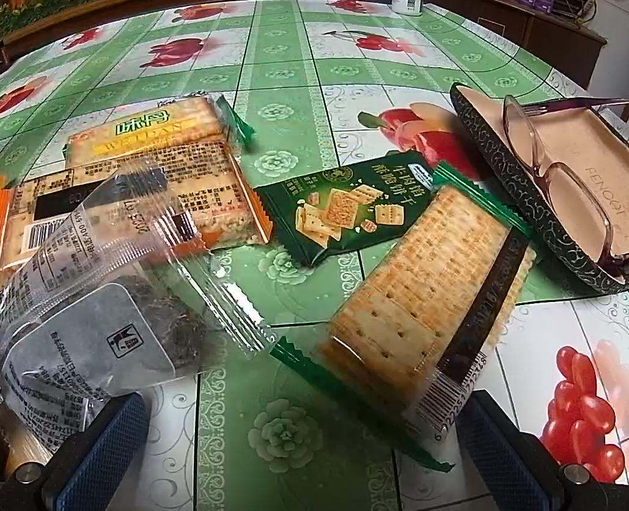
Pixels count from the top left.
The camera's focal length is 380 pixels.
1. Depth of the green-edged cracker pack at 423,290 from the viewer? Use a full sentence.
Judging by eye, the green-edged cracker pack at 423,290 is 4.6 inches from the camera.
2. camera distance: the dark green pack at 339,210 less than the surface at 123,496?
no
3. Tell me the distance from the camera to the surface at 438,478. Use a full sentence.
From the viewpoint of this photo, the surface at 438,478 is 3.8 inches away.
